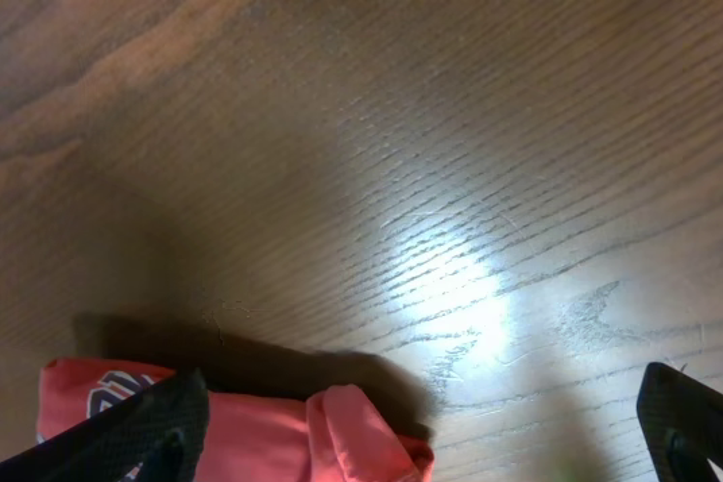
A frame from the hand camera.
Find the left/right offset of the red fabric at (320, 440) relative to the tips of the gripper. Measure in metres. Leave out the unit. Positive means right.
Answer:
-0.051
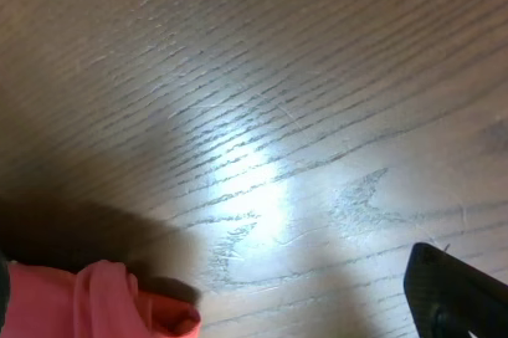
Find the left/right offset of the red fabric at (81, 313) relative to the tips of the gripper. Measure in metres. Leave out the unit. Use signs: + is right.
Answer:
-0.067
